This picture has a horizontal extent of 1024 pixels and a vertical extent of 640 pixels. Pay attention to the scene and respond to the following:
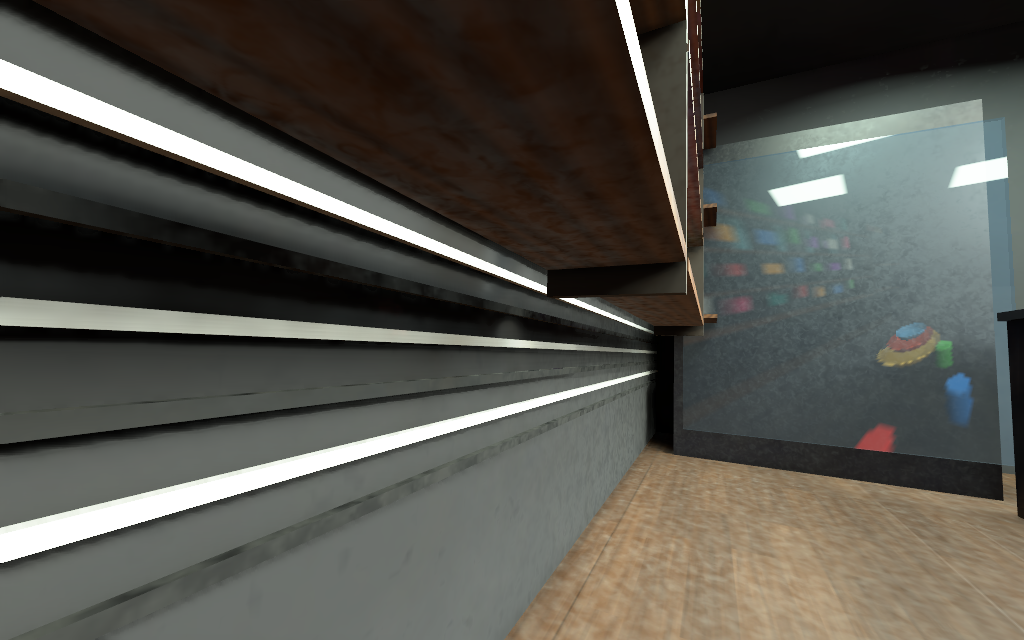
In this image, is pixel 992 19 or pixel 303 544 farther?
pixel 992 19

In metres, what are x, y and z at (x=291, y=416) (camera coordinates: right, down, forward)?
(-0.253, 0.111, 0.453)

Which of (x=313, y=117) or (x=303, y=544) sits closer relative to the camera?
(x=313, y=117)

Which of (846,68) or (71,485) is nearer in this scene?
(71,485)

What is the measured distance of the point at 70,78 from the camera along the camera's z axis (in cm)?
29.7

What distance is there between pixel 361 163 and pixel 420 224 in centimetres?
29.5

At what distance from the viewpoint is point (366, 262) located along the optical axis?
1.811ft

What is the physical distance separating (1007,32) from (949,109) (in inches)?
49.64

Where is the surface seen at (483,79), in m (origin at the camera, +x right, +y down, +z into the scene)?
(-0.017, -0.147, 0.242)

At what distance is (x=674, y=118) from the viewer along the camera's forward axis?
2.366 ft

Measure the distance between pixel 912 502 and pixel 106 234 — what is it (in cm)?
292.0

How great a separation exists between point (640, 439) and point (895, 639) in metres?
1.713

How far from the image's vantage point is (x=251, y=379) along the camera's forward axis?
0.414 m

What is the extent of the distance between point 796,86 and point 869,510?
3.122 metres

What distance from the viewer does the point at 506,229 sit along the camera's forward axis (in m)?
0.544

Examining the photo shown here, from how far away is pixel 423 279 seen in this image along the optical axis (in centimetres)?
66.1

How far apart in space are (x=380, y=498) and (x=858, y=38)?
162.71 inches

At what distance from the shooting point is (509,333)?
37.09 inches

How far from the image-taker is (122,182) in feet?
1.061

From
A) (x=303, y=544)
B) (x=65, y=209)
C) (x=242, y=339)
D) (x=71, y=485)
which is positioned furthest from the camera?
(x=303, y=544)

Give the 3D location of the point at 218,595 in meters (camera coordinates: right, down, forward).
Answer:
(-0.286, 0.269, 0.386)

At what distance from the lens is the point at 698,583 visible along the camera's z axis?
1.168 metres

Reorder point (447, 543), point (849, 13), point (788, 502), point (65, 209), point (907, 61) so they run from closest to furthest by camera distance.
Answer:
point (65, 209) < point (447, 543) < point (788, 502) < point (849, 13) < point (907, 61)
